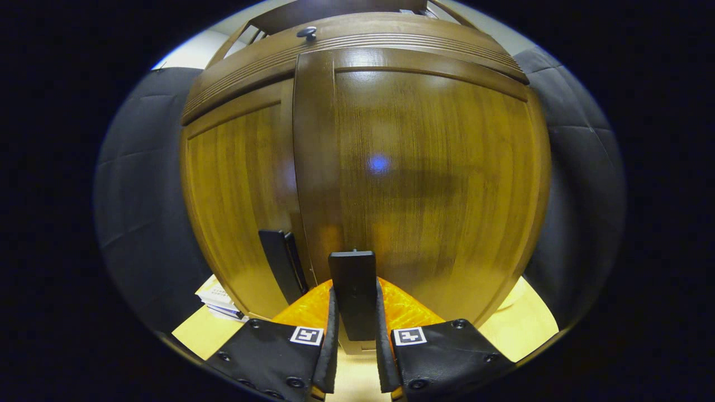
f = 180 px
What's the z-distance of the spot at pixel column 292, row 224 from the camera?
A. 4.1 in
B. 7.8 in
B

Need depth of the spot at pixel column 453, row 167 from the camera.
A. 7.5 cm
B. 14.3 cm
B

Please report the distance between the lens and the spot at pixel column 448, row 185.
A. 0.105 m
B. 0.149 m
B

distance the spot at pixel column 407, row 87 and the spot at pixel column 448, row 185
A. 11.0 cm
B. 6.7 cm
A

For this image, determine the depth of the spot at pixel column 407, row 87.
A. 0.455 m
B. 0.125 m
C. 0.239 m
B

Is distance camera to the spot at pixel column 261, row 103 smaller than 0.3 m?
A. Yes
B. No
A

